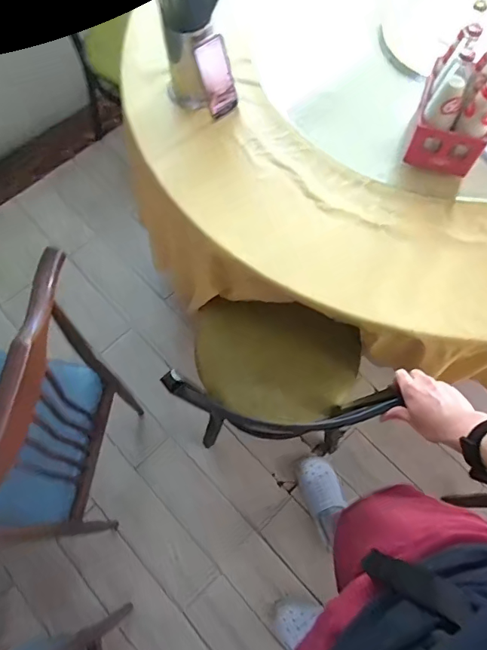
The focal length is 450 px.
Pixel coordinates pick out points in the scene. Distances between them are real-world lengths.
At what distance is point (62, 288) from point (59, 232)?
0.25 m

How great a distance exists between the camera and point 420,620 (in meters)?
0.42

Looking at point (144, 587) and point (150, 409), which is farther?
point (150, 409)

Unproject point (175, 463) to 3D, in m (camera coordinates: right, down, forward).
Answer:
(-0.221, 0.448, 1.472)

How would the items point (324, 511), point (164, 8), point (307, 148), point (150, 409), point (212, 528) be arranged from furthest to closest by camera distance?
point (150, 409) → point (212, 528) → point (324, 511) → point (307, 148) → point (164, 8)

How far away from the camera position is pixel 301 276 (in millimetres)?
904

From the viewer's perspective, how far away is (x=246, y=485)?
1450 mm

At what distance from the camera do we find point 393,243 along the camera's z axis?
891 millimetres

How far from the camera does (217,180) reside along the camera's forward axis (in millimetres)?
950

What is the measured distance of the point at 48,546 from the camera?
4.364 feet

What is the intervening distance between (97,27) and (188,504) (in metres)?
1.57

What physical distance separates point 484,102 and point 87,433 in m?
1.06

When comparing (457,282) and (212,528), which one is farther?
(212,528)

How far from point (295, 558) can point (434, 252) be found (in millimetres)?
989

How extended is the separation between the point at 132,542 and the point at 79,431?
562mm

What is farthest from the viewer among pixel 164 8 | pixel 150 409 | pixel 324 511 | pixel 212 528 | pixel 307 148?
pixel 150 409

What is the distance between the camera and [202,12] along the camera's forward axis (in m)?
0.83

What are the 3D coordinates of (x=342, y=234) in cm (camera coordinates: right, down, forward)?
(19.7, -18.0, 90.0)

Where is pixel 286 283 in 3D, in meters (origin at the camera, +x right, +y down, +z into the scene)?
(0.085, -0.083, 0.904)

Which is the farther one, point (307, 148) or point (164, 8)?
point (307, 148)

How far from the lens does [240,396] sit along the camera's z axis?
118.3 cm

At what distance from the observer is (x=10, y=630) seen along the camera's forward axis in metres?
1.26

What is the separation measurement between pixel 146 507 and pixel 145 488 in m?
0.06
